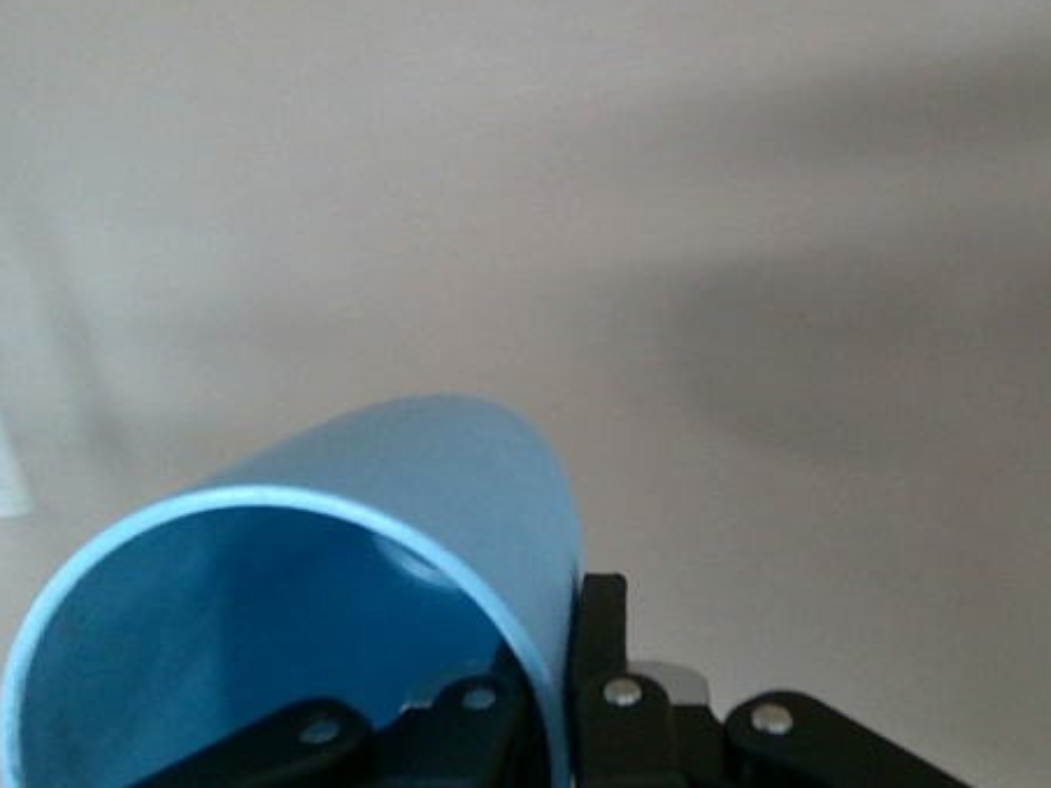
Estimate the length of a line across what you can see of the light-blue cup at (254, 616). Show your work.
Real size ≈ 7.7 cm
Edges: (31, 611), (568, 623)
Size in the image = √((568 - 31)² + (623 - 611)²) = 537 px
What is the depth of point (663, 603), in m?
0.421
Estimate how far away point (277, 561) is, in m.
0.185
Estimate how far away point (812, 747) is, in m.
0.104
